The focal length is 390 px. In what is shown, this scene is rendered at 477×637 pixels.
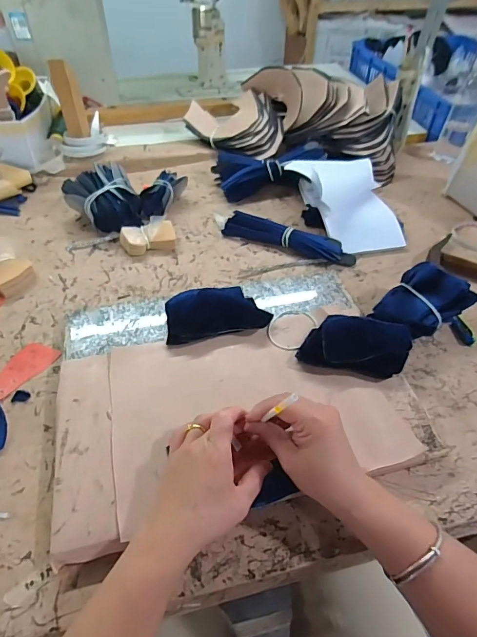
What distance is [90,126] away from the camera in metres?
0.807

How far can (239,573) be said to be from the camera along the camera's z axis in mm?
353

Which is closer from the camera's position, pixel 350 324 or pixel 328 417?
pixel 328 417

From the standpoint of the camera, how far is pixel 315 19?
188.5cm

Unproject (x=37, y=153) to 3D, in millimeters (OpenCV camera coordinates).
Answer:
(-389, -319, 755)

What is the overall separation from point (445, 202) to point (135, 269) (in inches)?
23.83

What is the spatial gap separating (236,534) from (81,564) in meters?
0.143

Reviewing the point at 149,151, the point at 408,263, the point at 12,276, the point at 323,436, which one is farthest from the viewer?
the point at 149,151

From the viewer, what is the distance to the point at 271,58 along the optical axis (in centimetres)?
215.6

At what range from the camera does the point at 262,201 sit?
0.743 meters

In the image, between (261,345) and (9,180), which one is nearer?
(261,345)

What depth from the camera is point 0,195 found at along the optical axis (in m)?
0.709

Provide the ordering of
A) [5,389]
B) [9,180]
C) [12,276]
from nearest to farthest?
[5,389], [12,276], [9,180]

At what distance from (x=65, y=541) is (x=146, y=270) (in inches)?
15.12

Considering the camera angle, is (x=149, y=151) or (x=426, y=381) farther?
(x=149, y=151)

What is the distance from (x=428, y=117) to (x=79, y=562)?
111.6 centimetres

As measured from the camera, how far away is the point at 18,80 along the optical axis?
0.793 m

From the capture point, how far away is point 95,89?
2.998ft

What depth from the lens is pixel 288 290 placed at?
57.2 cm

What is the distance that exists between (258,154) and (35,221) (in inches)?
17.78

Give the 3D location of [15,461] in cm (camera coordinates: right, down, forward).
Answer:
(-23.6, 15.1, 41.4)

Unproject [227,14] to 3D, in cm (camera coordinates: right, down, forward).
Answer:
(-5.8, -153.3, 197.3)

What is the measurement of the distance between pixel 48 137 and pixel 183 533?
0.821m
